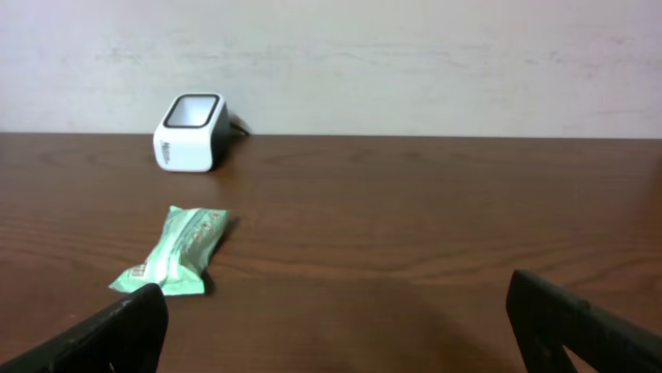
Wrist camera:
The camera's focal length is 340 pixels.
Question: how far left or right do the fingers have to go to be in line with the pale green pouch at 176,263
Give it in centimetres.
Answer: Left: 13.0 centimetres

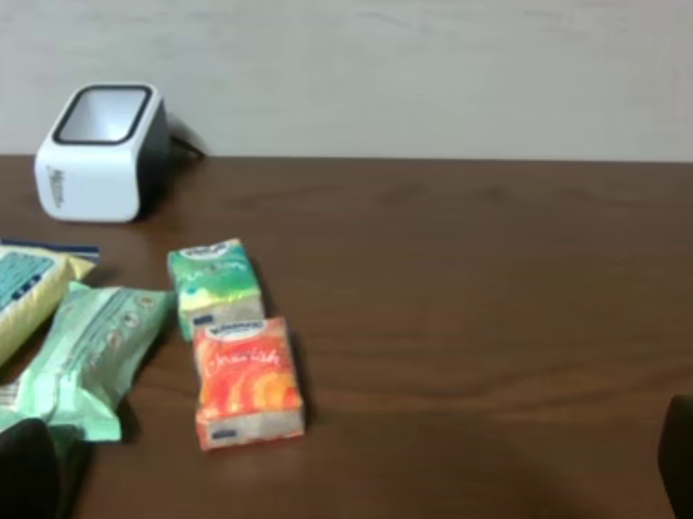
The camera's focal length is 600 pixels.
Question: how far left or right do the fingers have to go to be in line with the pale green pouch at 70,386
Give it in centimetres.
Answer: Left: 13.6 centimetres

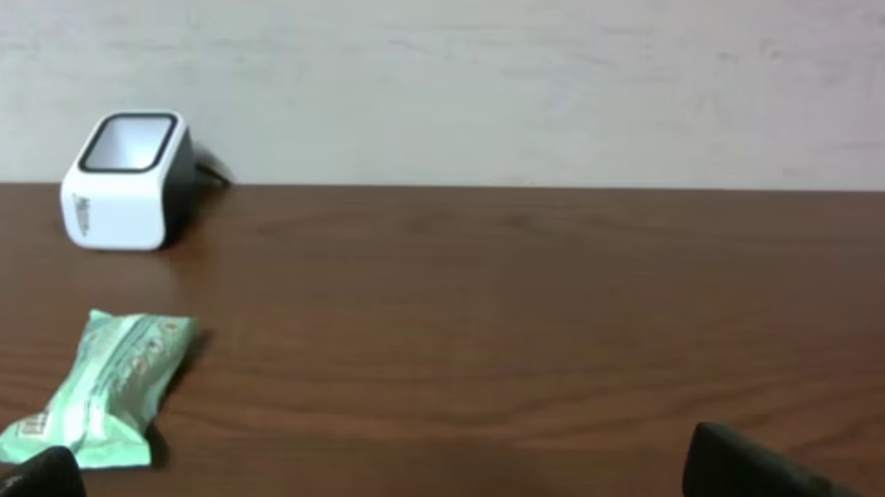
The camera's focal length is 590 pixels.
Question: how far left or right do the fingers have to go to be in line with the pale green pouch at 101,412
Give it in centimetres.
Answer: Left: 13.0 centimetres

